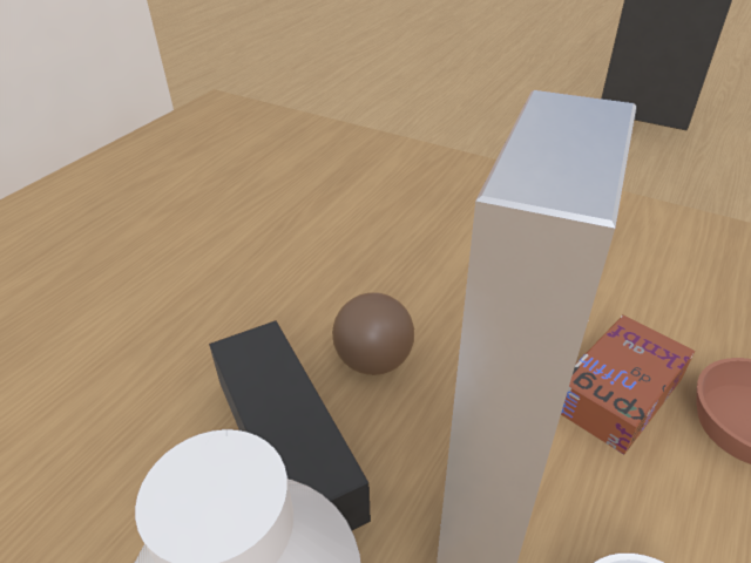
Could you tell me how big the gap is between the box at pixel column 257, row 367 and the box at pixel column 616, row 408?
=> 10.7cm
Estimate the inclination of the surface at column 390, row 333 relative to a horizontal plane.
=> 50 degrees
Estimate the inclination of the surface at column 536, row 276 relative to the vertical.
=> 0 degrees
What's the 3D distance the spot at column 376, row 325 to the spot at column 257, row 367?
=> 6.0cm
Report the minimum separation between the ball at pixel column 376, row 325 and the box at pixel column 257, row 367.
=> 2.2cm
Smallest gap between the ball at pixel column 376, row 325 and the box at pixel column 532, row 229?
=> 7.3cm
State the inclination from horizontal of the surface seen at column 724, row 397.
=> 0 degrees
